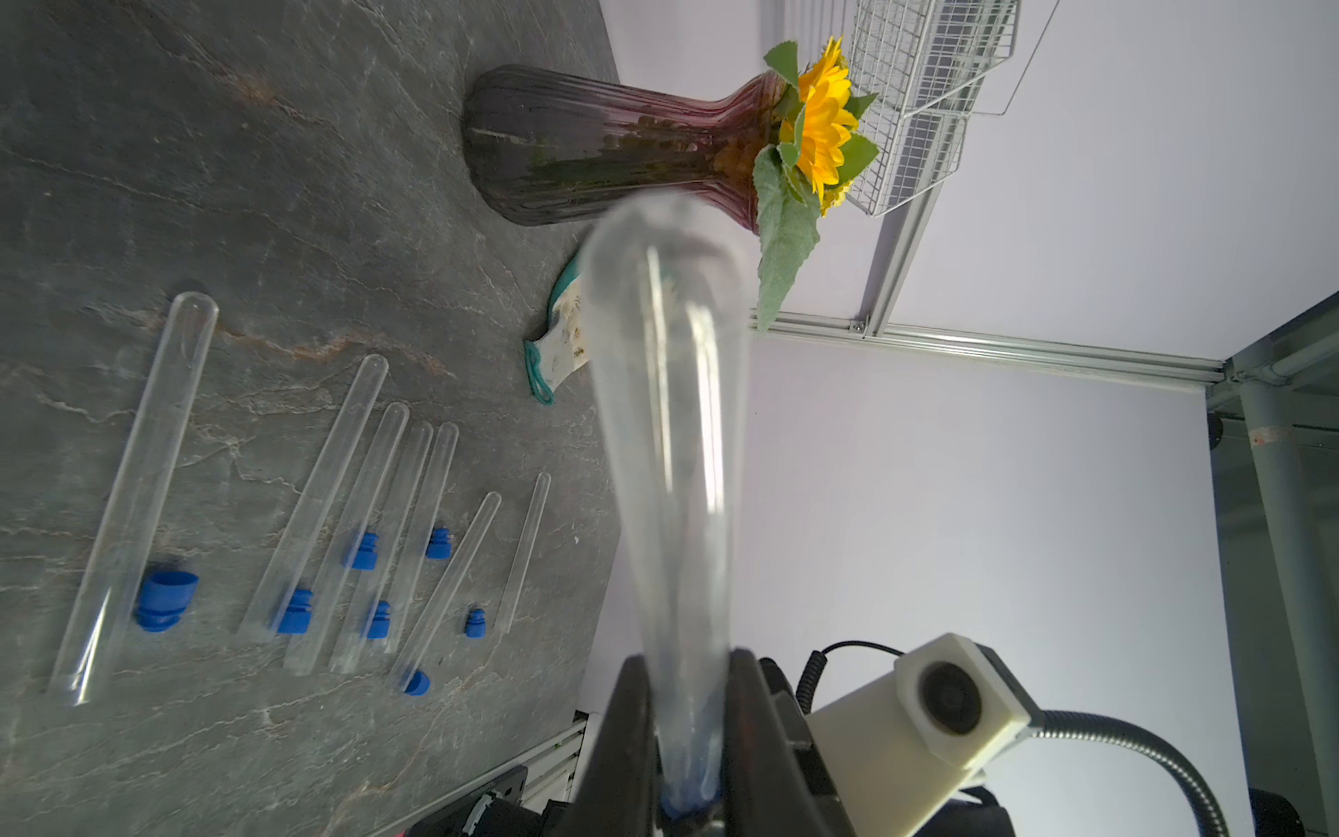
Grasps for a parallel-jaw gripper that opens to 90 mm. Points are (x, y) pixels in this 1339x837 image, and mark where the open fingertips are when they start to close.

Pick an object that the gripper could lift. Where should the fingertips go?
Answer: [[98, 601], [204, 598]]

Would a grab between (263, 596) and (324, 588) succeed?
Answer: Yes

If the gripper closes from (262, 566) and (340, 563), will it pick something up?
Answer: No

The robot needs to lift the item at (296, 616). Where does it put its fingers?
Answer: [[243, 607], [331, 601]]

